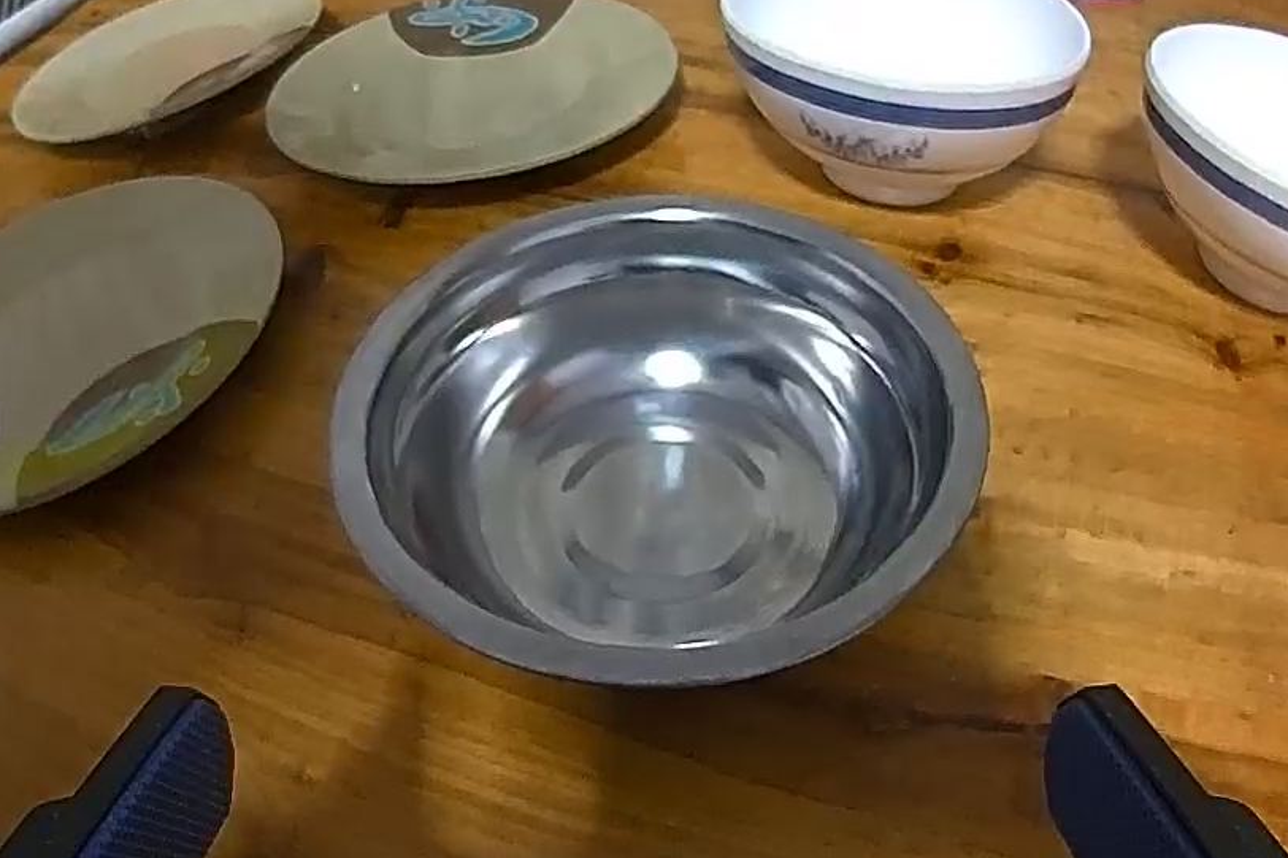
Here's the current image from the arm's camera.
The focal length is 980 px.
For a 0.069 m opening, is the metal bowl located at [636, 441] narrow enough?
no
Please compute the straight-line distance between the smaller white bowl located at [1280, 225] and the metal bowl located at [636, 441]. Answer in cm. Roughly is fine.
18 cm
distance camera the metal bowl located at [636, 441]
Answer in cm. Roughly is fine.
23 cm
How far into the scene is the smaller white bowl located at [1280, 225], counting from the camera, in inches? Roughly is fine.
8 in
